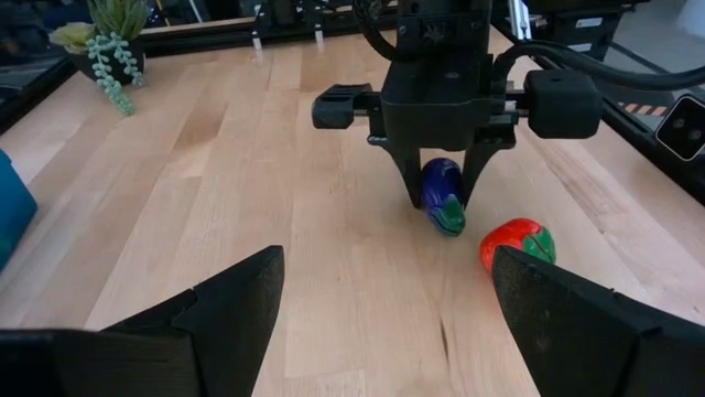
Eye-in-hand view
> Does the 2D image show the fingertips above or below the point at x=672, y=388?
above
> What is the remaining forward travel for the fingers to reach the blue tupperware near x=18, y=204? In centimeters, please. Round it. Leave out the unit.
20
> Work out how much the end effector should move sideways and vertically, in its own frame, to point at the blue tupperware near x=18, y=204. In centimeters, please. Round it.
left by 31 / down by 5
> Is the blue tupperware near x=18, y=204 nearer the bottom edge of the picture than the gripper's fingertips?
no
